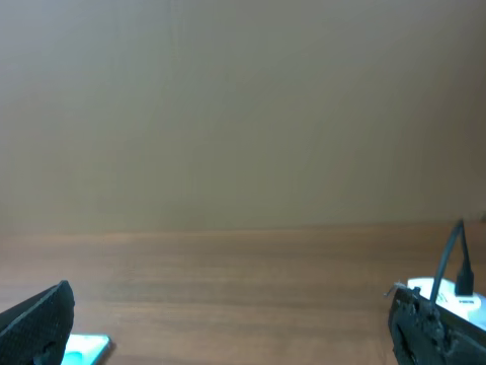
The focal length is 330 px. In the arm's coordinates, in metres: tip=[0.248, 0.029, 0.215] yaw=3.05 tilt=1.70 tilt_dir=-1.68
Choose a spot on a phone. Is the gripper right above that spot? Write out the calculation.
Phone: pixel (86, 346)
Where the gripper would land: below the picture
Gap right in the picture ≈ -0.205 m
Gap up in the picture ≈ 0.233 m
Picture right, in the arm's axes = (cos(yaw), sin(yaw)) = (cos(3.05), sin(3.05)) = (-0.996, 0.091)
Picture up, in the arm's axes = (-sin(yaw), cos(yaw)) = (-0.091, -0.996)
Move = gap right × picture right + gap up × picture up = -0.205 × (-0.996, 0.091) + 0.233 × (-0.091, -0.996) = (0.183, -0.251) m
Goal = tip + move = (0.248, 0.029) + (0.183, -0.251) = (0.431, -0.222) m
Length of the move = √(0.183² + (-0.251)²) = 0.311 m
Lined up (within 0.02 m)? 0.311 ≥ 0.02, so no
